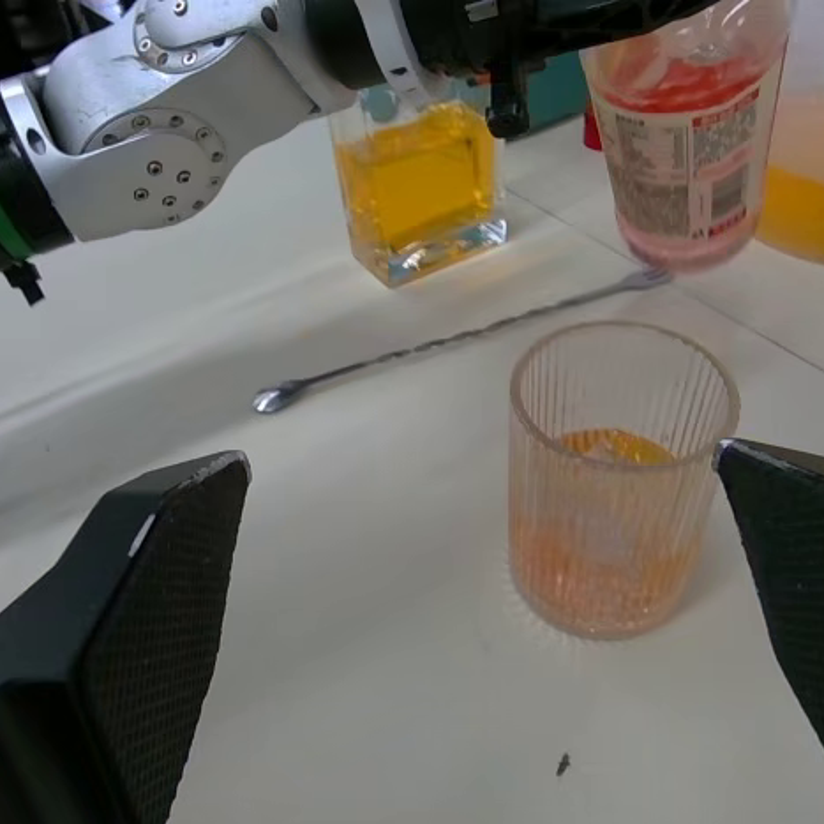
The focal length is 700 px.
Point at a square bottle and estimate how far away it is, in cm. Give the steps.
Pixel: (419, 187)
Edge pixels: (342, 195), (495, 166)
Size in pixels = sqrt((495 - 342)^2 + (195 - 166)^2) = 156 px
True size: about 9.2 cm
Distance = focal length * true size / size in pixels = 700 * 9.2 / 156 = 41.3 cm
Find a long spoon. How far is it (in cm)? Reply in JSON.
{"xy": [276, 399], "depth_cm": 35.2}
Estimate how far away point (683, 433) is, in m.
0.226
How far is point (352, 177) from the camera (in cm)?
39.4
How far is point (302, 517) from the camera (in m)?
0.299
